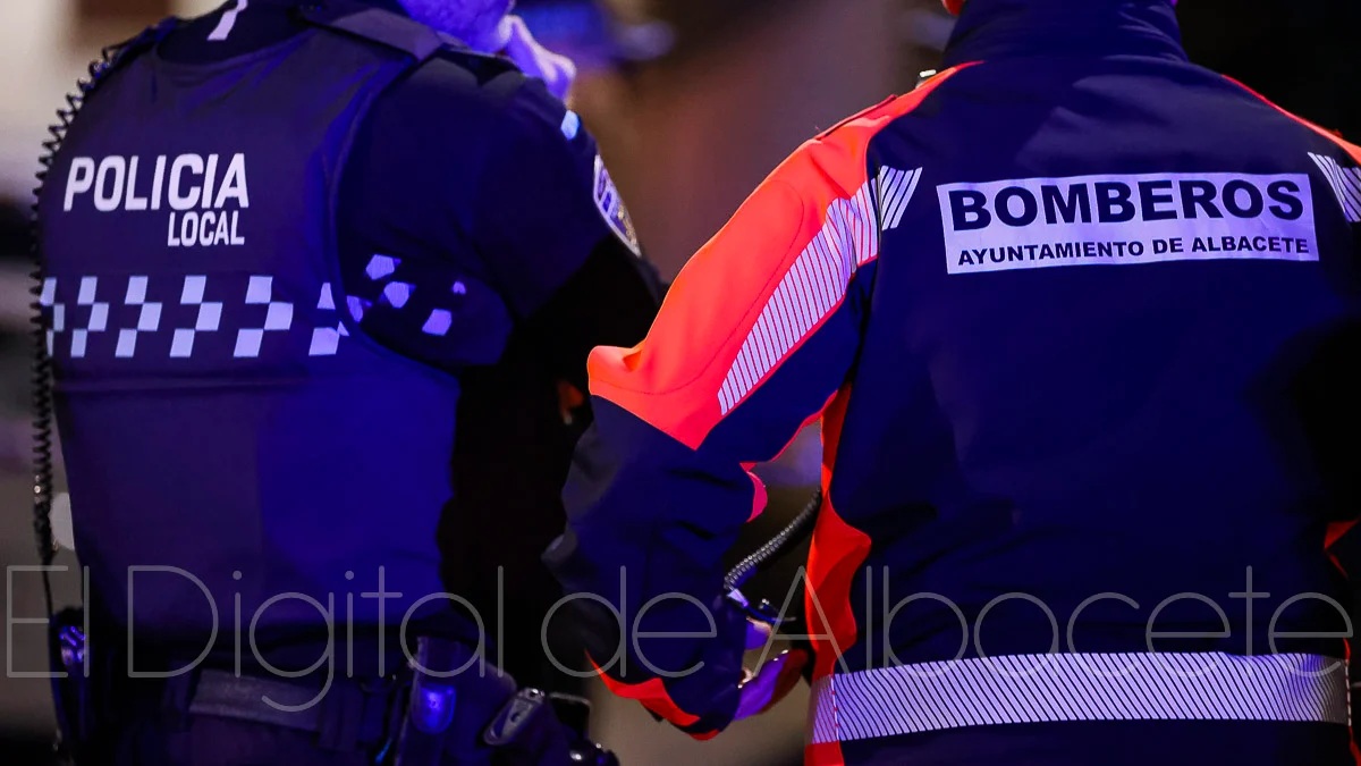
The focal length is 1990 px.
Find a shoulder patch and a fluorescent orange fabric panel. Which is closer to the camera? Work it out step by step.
Shoulder patch: at (614, 209), depth ≈ 190.1 cm
Fluorescent orange fabric panel: at (740, 283), depth ≈ 157.8 cm
Comparison: 157.8 < 190.1
Closer: fluorescent orange fabric panel
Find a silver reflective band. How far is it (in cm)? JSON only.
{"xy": [1078, 693], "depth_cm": 153.8}
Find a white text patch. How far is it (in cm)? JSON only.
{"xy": [1127, 219], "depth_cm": 158.2}
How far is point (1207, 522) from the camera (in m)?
1.571
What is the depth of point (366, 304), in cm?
177.8
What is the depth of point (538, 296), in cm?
183.6
